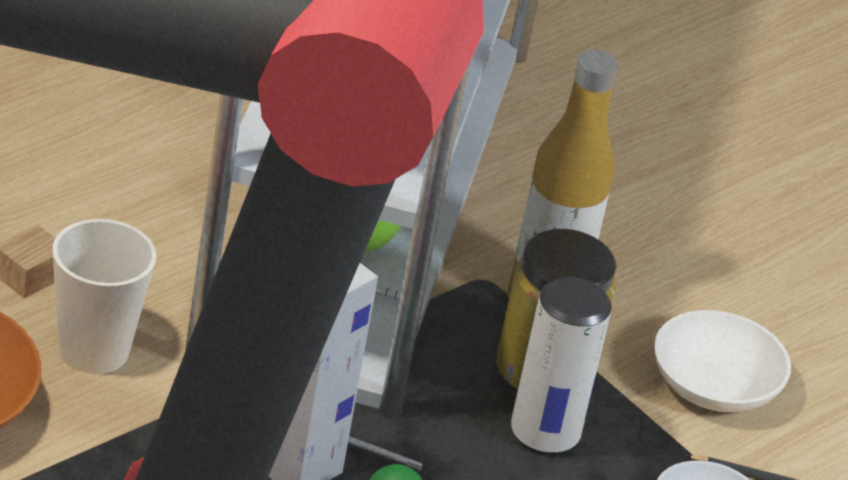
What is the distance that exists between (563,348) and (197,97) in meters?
0.49

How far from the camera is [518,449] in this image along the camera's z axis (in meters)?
2.42

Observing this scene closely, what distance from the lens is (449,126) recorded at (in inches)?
88.50

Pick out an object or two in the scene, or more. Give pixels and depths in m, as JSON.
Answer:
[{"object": "cup", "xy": [99, 291], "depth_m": 2.347}, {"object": "block", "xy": [27, 261], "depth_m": 2.455}]

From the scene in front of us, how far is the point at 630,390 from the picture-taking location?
2.49 metres

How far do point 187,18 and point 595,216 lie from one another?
70.3cm

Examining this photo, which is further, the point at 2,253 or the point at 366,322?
the point at 2,253

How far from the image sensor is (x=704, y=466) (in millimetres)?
2405

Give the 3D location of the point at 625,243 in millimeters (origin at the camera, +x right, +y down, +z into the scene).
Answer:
(163, 3, 2625)

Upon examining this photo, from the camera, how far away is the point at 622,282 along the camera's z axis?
258.6 centimetres

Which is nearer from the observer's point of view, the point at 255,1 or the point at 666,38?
the point at 255,1

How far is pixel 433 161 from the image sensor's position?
2.27 m

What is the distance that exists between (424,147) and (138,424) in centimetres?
63.1

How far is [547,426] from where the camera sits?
2.40 metres

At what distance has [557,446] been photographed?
2.41 meters

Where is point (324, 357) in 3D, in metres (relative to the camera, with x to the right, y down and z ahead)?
(-0.069, 0.081, 2.256)

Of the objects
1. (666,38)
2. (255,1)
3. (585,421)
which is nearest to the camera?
(255,1)

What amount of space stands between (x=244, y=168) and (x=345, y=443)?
0.695ft
